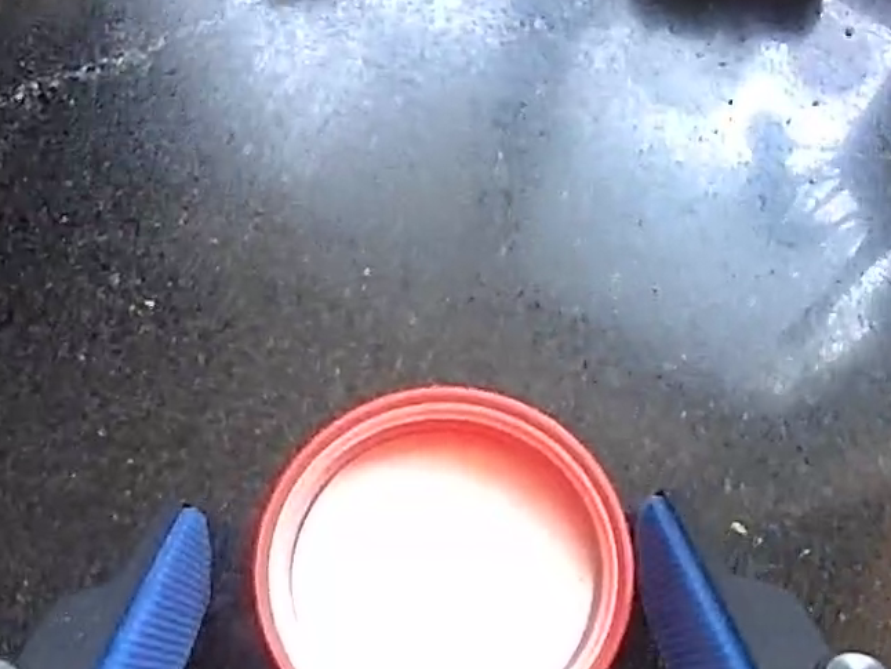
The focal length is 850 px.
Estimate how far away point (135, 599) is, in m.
0.090
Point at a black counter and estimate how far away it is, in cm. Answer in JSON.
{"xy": [559, 119], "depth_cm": 15.1}
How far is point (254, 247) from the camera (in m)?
0.142
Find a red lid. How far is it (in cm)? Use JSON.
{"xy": [443, 574], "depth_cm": 11.3}
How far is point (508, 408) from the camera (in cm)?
11.7
